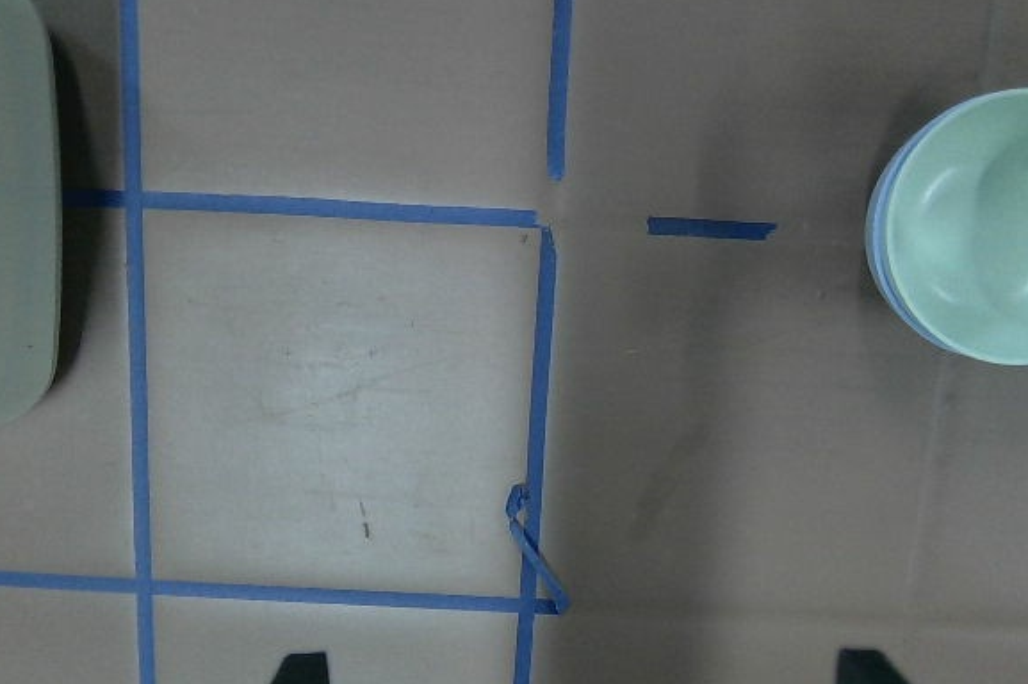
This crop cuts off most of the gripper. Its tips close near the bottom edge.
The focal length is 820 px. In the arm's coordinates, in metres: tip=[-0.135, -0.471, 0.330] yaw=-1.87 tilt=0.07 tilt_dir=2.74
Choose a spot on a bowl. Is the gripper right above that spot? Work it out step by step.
Bowl: pixel (979, 203)
Spot straight below the gripper: (548, 360)
Gap right in the picture ≈ 0.242 m
Gap up in the picture ≈ 0.088 m
Picture right, in the arm's axes = (cos(yaw), sin(yaw)) = (cos(-1.87), sin(-1.87)) = (-0.295, -0.956)
Picture up, in the arm's axes = (-sin(yaw), cos(yaw)) = (0.956, -0.295)
Move = gap right · picture right + gap up · picture up = 0.242 · (-0.295, -0.956) + 0.088 · (0.956, -0.295) = (0.013, -0.257) m
Goal = tip + move = (-0.135, -0.471) + (0.013, -0.257) = (-0.122, -0.728) m
Length of the move = √(0.013² + (-0.257)²) = 0.257 m
Lined up (within 0.02 m)? 0.257 ≥ 0.02, so no
